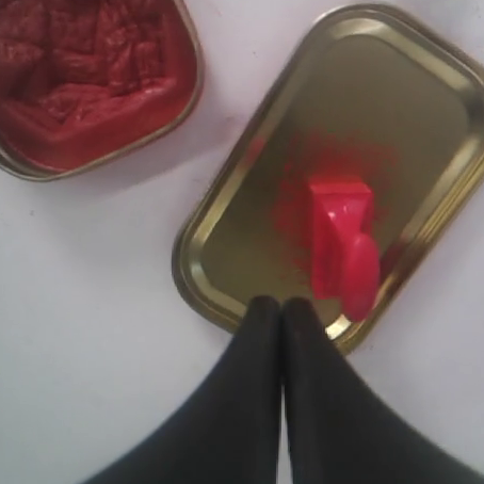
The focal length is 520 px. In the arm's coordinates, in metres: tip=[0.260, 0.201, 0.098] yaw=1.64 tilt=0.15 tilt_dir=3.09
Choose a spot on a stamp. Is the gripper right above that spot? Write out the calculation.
Stamp: pixel (341, 234)
Where the gripper would land: (271, 255)
Error right in the picture ≈ 0.020 m
Error up in the picture ≈ 0.019 m
Picture right, in the arm's axes = (cos(yaw), sin(yaw)) = (cos(1.64), sin(1.64)) = (-0.069, 0.998)
Picture up, in the arm's axes = (-sin(yaw), cos(yaw)) = (-0.998, -0.069)
Move = error right × picture right + error up × picture up = 0.020 × (-0.069, 0.998) + 0.019 × (-0.998, -0.069) = (-0.020, 0.019) m
Target = tip + move = (0.260, 0.201) + (-0.020, 0.019) = (0.240, 0.220) m
Distance to move = √((-0.020)² + 0.019²) = 0.028 m
Lined up (within 0.02 m)? 0.028 ≥ 0.02, so no
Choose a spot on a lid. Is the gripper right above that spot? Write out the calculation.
Lid: pixel (393, 100)
Where the gripper would land: (271, 255)
Error right in the picture ≈ 0.045 m
Error up in the picture ≈ 0.061 m
Picture right, in the arm's axes = (cos(yaw), sin(yaw)) = (cos(1.64), sin(1.64)) = (-0.069, 0.998)
Picture up, in the arm's axes = (-sin(yaw), cos(yaw)) = (-0.998, -0.069)
Move = error right × picture right + error up × picture up = 0.045 × (-0.069, 0.998) + 0.061 × (-0.998, -0.069) = (-0.064, 0.041) m
Target = tip + move = (0.260, 0.201) + (-0.064, 0.041) = (0.196, 0.242) m
Distance to move = √((-0.064)² + 0.041²) = 0.076 m
Lined up (within 0.02 m)? 0.076 ≥ 0.02, so no
